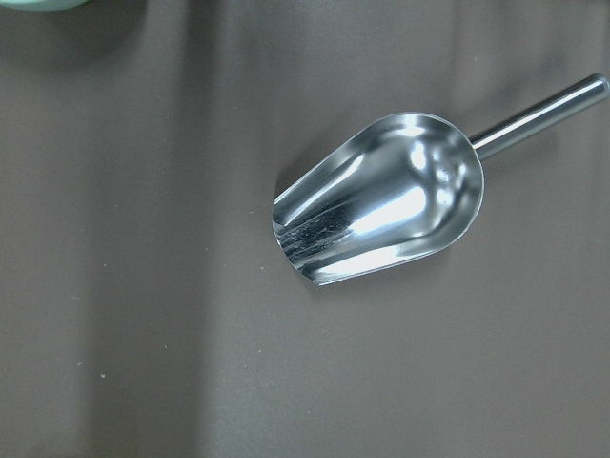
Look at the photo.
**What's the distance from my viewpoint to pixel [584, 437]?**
35.7 centimetres.

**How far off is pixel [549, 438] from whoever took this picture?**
35.5 centimetres.

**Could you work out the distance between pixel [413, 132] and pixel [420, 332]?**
15.3 centimetres.

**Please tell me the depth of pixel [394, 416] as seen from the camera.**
34.6 centimetres.

